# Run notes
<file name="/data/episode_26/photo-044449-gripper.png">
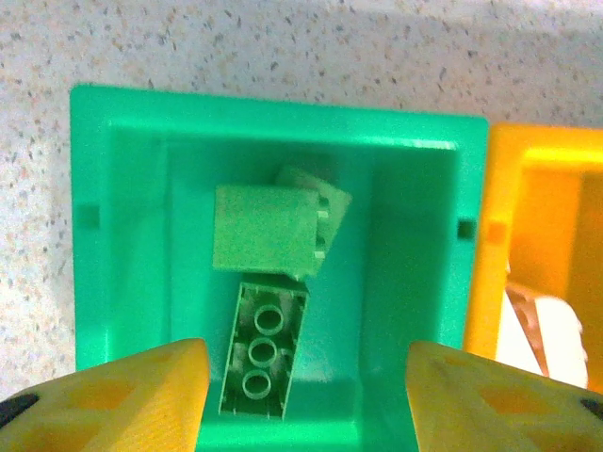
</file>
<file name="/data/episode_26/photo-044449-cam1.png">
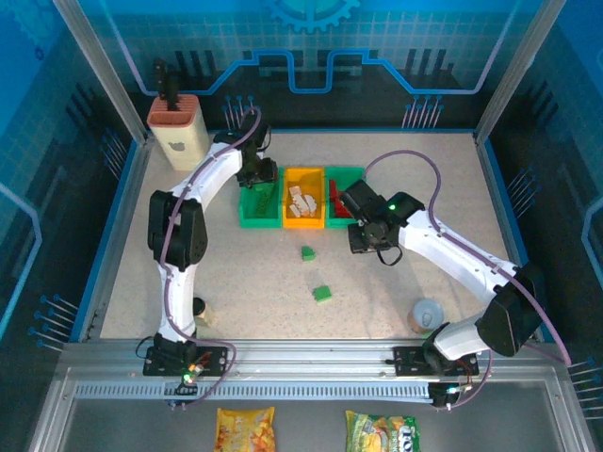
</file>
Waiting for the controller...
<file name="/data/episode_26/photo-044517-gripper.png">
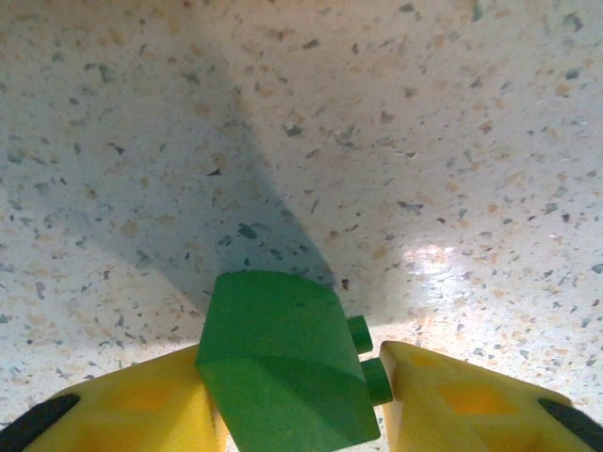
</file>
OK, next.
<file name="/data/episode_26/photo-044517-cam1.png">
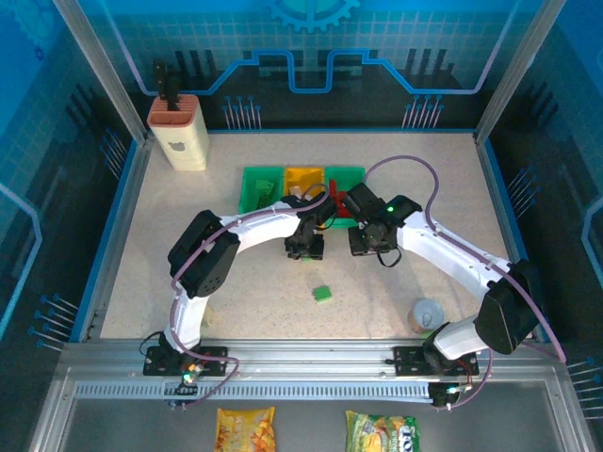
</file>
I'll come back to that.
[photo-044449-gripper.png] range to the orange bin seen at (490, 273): 4.7 inches
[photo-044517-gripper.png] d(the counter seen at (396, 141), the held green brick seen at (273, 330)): 2.0 inches
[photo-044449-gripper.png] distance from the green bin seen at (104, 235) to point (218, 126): 1.7 inches
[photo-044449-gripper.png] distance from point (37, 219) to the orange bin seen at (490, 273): 7.6 inches
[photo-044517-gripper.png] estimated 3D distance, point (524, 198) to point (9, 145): 4.7 inches
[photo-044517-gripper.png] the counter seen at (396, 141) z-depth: 3.3 inches
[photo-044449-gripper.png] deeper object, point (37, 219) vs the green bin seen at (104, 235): Point (37, 219)
